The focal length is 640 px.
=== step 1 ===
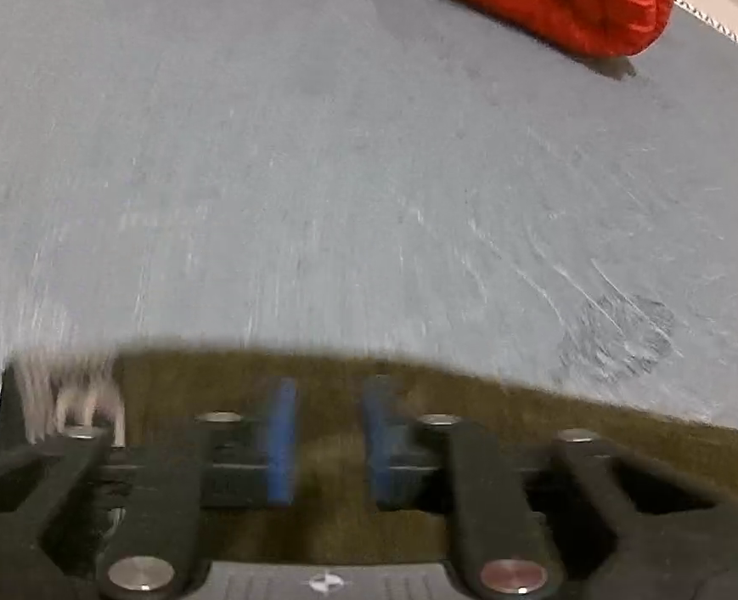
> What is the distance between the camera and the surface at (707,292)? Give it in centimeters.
52.0 centimeters.
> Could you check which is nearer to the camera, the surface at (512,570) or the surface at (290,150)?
The surface at (512,570).
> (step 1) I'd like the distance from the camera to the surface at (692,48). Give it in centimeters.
100.5 centimeters.
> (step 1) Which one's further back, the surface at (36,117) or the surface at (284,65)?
The surface at (284,65).
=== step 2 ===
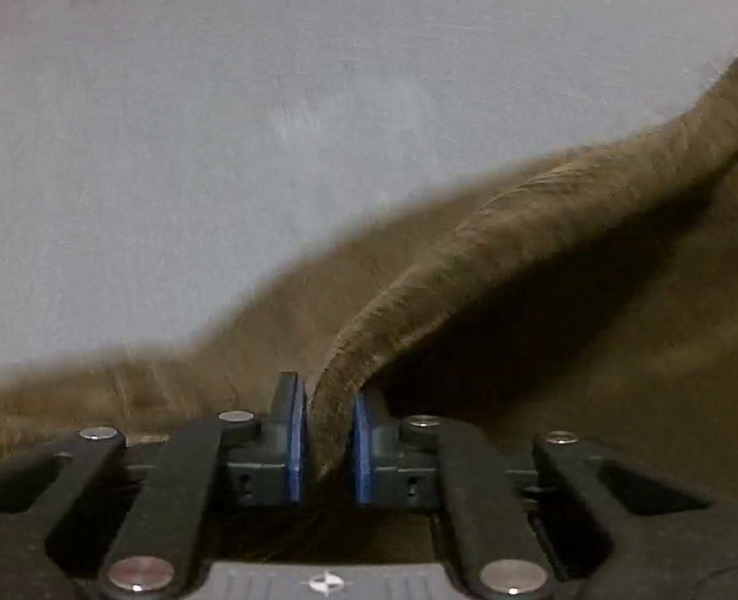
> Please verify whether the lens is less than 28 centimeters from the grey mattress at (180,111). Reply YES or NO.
NO.
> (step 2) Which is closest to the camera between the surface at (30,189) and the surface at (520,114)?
The surface at (30,189).
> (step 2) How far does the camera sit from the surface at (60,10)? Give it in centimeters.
63.5 centimeters.
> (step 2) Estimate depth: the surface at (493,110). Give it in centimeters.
50.7 centimeters.
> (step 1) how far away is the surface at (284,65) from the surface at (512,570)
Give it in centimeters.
49.8 centimeters.
